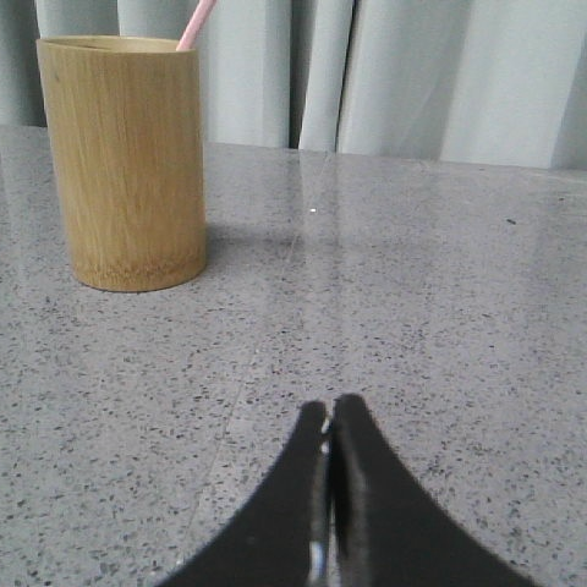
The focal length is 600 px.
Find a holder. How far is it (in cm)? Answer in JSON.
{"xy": [126, 163], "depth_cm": 30.6}
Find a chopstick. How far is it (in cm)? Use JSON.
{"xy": [195, 22], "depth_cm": 31.3}
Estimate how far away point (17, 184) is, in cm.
50.1
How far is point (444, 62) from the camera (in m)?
0.66
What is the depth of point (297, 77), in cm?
66.1
